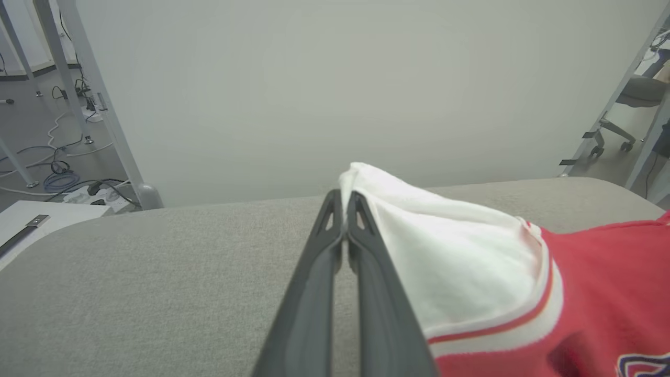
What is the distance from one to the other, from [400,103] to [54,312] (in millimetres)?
608

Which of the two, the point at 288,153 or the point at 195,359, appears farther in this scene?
the point at 288,153

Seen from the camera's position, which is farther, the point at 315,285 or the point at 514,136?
the point at 514,136

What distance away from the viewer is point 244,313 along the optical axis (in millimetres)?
236

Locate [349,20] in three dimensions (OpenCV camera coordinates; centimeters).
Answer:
(2.8, -28.4, 45.0)

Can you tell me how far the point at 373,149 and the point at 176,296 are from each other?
0.49 m

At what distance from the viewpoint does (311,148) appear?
58.9cm

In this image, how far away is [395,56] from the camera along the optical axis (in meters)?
0.50

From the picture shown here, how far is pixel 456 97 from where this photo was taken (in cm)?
57.1

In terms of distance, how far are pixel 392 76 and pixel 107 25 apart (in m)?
0.51

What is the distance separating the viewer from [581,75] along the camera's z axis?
1.927 feet

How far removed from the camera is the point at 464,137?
0.64 m

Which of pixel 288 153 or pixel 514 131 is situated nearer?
pixel 288 153

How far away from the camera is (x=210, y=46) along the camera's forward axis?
0.44 m

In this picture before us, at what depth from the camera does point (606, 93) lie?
630 mm

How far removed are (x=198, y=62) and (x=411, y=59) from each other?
0.40m

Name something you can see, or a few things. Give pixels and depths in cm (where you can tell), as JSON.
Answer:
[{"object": "office chair", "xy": [628, 105]}, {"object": "pale wall", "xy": [335, 78], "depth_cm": 50.6}]

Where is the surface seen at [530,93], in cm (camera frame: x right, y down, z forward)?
(47.0, -20.6, 59.5)
